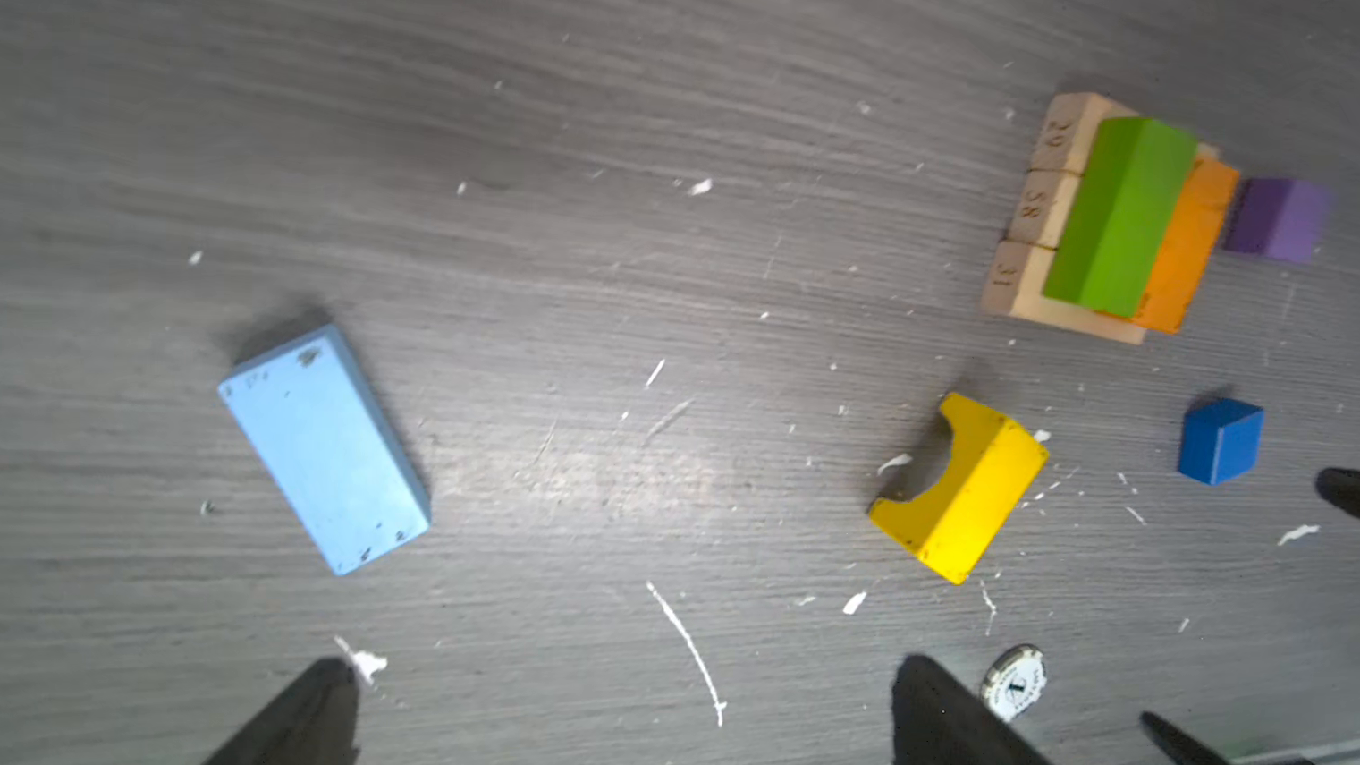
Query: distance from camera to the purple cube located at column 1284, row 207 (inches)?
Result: 10 inches
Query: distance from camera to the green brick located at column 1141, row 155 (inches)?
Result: 8 inches
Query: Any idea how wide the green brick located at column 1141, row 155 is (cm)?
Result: 3 centimeters
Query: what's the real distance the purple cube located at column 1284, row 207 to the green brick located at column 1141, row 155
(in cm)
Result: 12 centimeters
